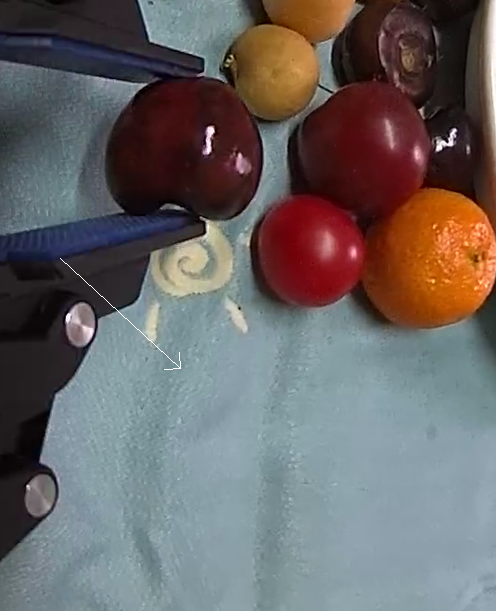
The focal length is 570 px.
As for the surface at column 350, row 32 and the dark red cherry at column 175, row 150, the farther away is the surface at column 350, row 32.
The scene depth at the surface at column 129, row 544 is 14.6 cm.
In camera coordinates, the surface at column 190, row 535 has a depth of 15.7 cm.
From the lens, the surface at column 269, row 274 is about 16.1 cm away.
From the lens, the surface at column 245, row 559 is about 16.7 cm away.
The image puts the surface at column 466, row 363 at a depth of 22.0 cm.
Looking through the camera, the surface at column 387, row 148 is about 15.4 cm away.
